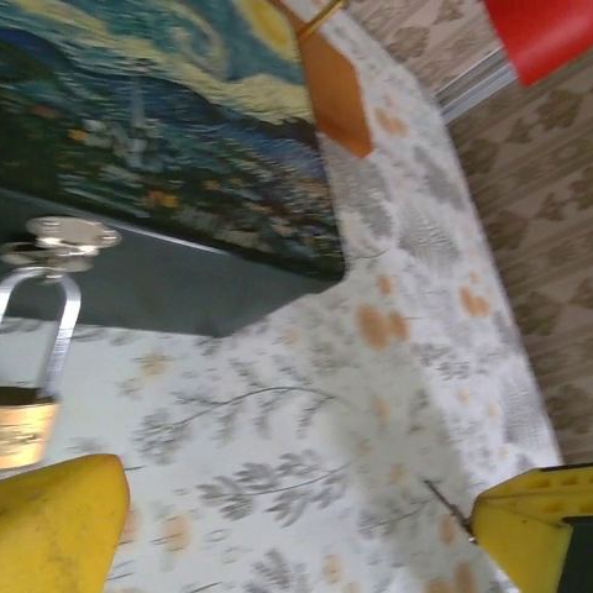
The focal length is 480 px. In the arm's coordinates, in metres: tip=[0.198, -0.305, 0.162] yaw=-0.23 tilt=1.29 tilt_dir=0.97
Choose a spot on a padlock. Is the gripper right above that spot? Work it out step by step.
Padlock: pixel (3, 420)
Going straight down, the gripper lands at: (37, 559)
Error right in the image ≈ -0.033 m
Error up in the image ≈ 0.033 m
Image right, in the arm's axes = (cos(yaw), sin(yaw)) = (cos(-0.23), sin(-0.23)) = (0.974, -0.228)
Image up, in the arm's axes = (-sin(yaw), cos(yaw)) = (0.228, 0.974)
Move = error right × image right + error up × image up = -0.033 × (0.974, -0.228) + 0.033 × (0.228, 0.974) = (-0.025, 0.040) m
Goal = tip + move = (0.198, -0.305) + (-0.025, 0.040) = (0.173, -0.265) m
Length of the move = √((-0.025)² + 0.040²) = 0.047 m
Lined up (within 0.02 m)? 0.047 ≥ 0.02, so no
